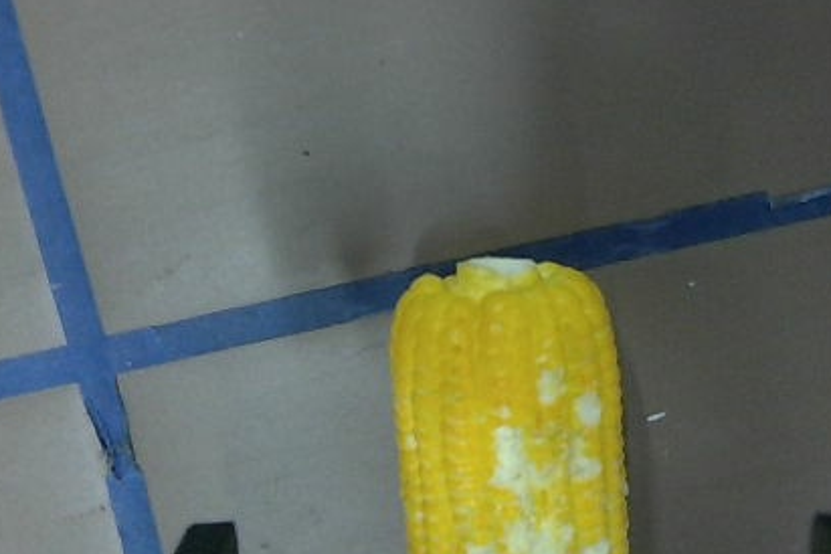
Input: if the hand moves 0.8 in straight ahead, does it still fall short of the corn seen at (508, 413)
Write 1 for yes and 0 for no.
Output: 1
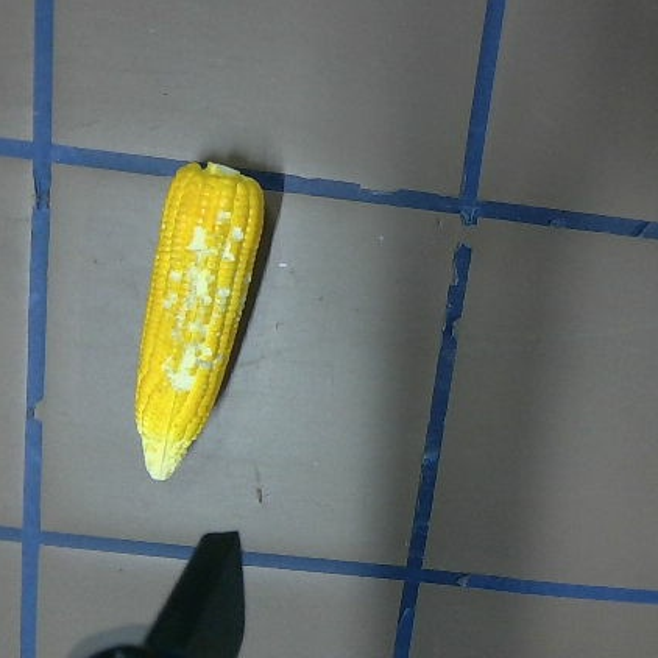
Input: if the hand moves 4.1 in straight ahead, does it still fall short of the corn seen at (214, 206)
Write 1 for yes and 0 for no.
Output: 1
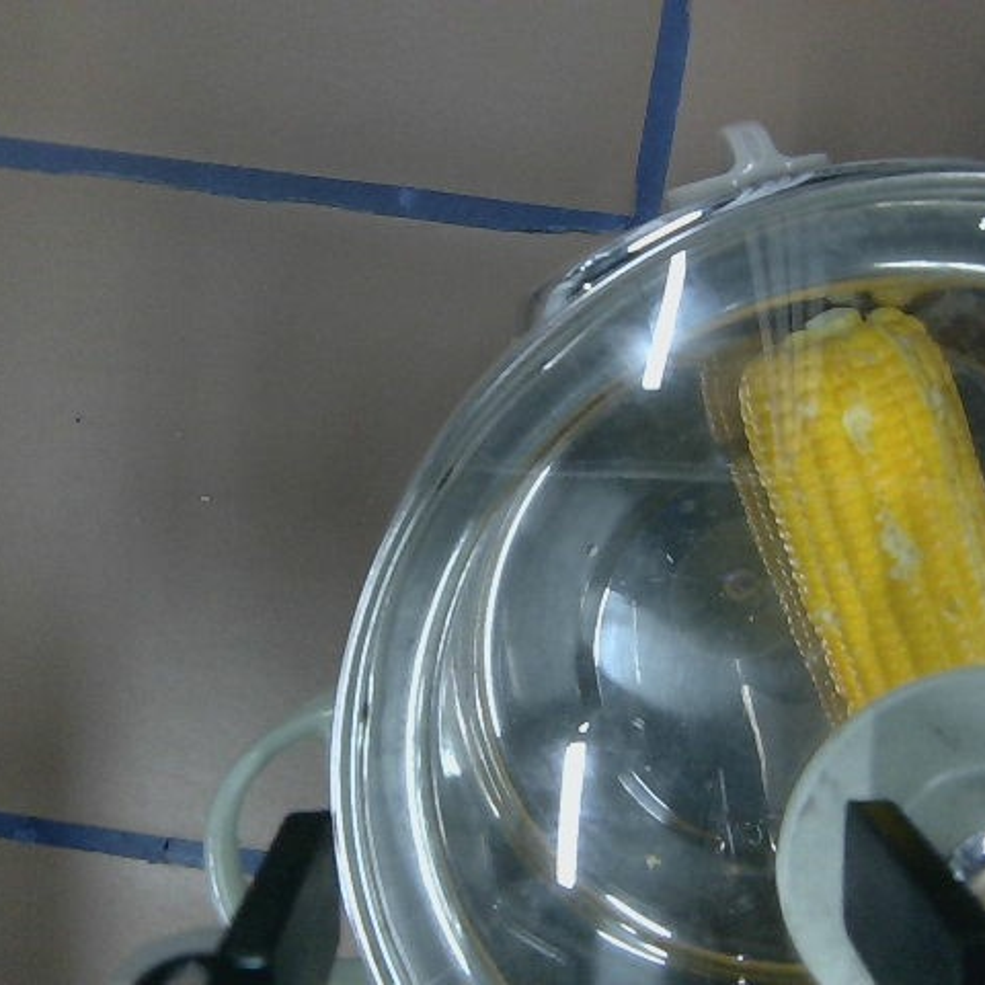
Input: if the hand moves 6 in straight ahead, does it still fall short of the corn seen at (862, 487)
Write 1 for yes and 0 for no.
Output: 0
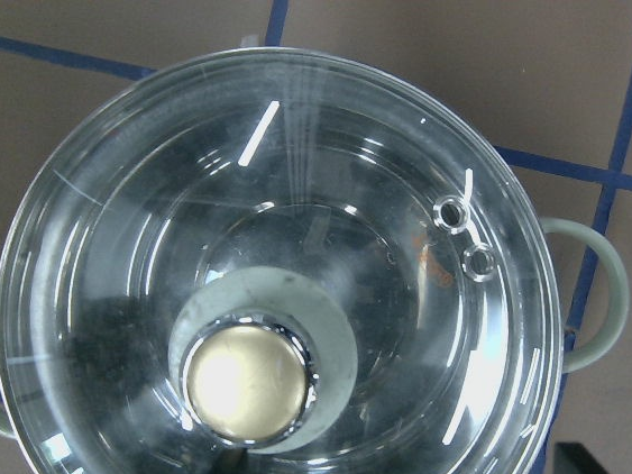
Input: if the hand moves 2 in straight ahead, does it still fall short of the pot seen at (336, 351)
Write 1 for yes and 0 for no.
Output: 0
